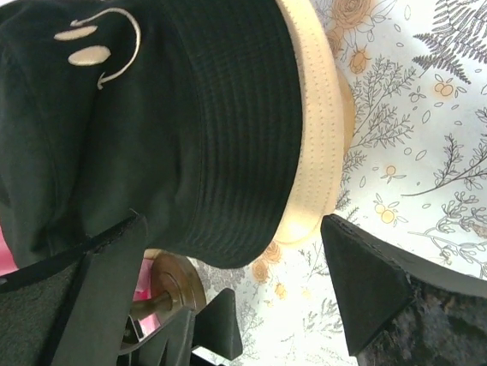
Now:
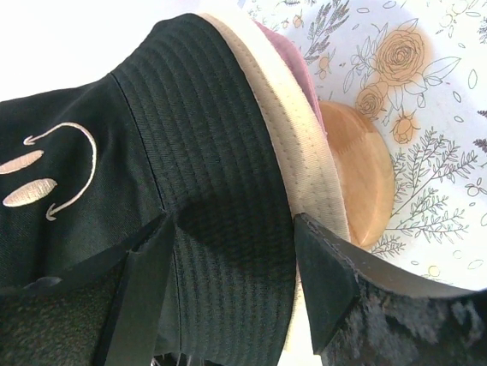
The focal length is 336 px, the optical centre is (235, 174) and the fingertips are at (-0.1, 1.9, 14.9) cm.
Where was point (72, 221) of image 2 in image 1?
[120, 89]
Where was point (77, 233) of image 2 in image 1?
[121, 102]
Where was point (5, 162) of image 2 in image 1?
[63, 31]
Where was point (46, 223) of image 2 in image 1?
[97, 89]
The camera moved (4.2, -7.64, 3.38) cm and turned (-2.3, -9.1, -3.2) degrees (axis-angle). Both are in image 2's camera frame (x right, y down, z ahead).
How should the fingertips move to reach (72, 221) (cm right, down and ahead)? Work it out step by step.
In image 1: (120, 89)
Lens distortion: small
Without the rotation = (120, 89) rotated by (2.3, 9.1, 3.2) degrees = (181, 73)
Parallax in y = 73 - 221 = -148 px
Pixels from centre = 73 - 174 = -101 px
Depth = (focal length * move down - pixels from centre * move ahead) / parallax = (336 * (-7.64) - (-101) * 3.38) / (-148) = (-2567.04 - (-341.38)) / (-148) = -2225.66 / (-148) = 15.0 cm
Right of the camera = (x - centre x) * depth / focal length = (72 - 235) * 15.0 / 336 = -7.3 cm
Down from the camera = (y - centre y) * depth / focal length = (221 - 174) * 15.0 / 336 = 2.1 cm
From the fingertips = (right, down, depth) - fingertips = (-7.3, 2.1, 15.0) - (-0.1, 1.9, 14.9) = (-7.2, 0.2, 0.1) cm
Is that point where the fingertips would close? no
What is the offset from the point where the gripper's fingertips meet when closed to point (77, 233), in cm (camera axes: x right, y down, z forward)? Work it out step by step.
In image 1: (121, 102)
Lens distortion: small
Without the rotation = (121, 102) rotated by (2.3, 9.1, 3.2) degrees = (181, 86)
Parallax in y = 86 - 233 = -147 px
Pixels from centre = 86 - 174 = -88 px
Depth = (focal length * move down - pixels from centre * move ahead) / parallax = (336 * (-7.64) - (-88) * 3.38) / (-147) = (-2567.04 - (-297.44)) / (-147) = -2269.6 / (-147) = 15.4 cm
Right of the camera = (x - centre x) * depth / focal length = (77 - 235) * 15.4 / 336 = -7.2 cm
Down from the camera = (y - centre y) * depth / focal length = (233 - 174) * 15.4 / 336 = 2.7 cm
From the fingertips = (right, down, depth) - fingertips = (-7.2, 2.7, 15.4) - (-0.1, 1.9, 14.9) = (-7.1, 0.8, 0.5) cm
Is that point where the fingertips would close? no
